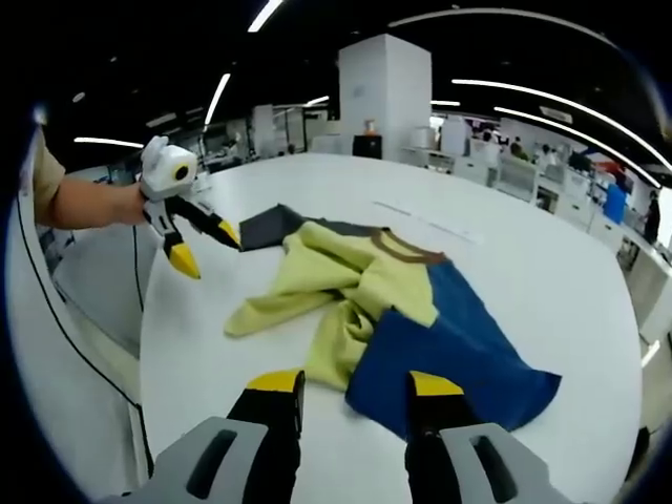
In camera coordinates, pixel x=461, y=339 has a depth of 16.9cm.
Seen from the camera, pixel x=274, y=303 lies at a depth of 22.5cm.
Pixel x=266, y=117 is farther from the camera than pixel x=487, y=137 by 138.3cm.
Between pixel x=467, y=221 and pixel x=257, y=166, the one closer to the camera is pixel x=467, y=221.
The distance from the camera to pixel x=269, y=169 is 117.2cm.
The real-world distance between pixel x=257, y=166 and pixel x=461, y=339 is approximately 165.9cm.
